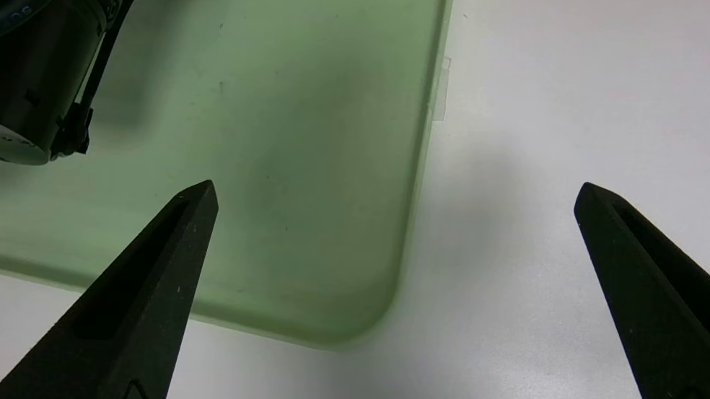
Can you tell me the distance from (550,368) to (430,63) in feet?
0.49

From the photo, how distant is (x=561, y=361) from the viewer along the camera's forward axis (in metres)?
0.20

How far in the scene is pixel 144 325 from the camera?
0.257 feet

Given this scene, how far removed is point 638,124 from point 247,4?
7.99 inches

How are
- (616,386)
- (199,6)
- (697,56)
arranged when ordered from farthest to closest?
1. (199,6)
2. (697,56)
3. (616,386)

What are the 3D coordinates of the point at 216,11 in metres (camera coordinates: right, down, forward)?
(-0.075, -0.101, 0.258)

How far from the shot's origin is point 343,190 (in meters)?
0.23

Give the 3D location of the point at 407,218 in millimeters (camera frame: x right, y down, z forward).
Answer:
(24, 9, 220)

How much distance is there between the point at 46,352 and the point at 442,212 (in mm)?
174

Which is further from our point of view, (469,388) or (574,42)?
(574,42)

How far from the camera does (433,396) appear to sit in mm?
205

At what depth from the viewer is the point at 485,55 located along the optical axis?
23.2 centimetres

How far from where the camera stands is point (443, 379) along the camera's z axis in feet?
0.67

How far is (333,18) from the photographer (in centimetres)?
24.6

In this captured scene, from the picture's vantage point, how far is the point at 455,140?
0.23 m

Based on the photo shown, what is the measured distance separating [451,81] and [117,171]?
178 mm

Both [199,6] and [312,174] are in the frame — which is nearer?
[312,174]

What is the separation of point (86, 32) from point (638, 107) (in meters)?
0.23

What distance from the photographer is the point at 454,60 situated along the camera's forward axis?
0.23 m

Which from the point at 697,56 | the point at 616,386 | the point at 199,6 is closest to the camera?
the point at 616,386

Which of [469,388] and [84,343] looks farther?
[469,388]

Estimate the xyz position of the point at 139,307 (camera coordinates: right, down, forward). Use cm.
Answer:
(-3.7, 1.9, 7.9)
